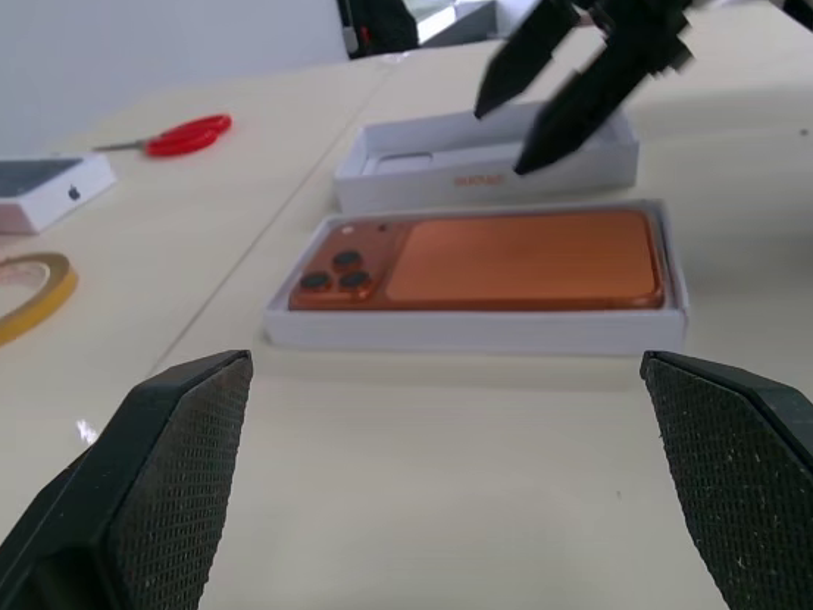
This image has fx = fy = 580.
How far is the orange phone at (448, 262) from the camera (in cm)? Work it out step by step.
True size ≈ 15.8 cm
Edges: (305, 266), (659, 258)
Size in the image = sqrt((659 - 305)^2 + (266 - 258)^2) = 354 px
Depth = focal length * true size / size in the image = 580 * 15.8 / 354 = 25.9 cm
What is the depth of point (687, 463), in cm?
8.8
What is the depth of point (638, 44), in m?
0.234
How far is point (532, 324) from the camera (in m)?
0.226
